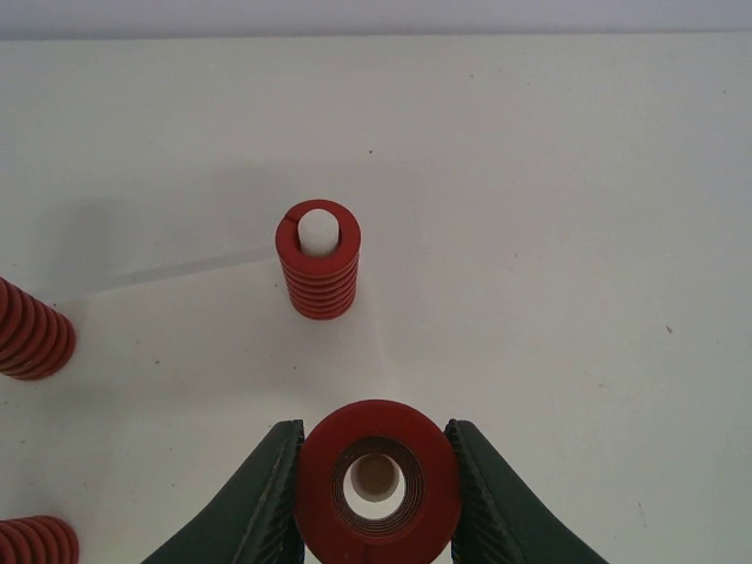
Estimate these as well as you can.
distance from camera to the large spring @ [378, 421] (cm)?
about 8.6 centimetres
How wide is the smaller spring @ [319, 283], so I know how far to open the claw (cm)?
about 2.7 centimetres
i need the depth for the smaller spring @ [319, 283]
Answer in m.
about 0.164 metres
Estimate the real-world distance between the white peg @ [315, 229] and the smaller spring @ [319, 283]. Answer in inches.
about 0.8 inches
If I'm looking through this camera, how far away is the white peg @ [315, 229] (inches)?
about 6.0 inches
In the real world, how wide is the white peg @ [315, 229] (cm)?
about 1.3 centimetres
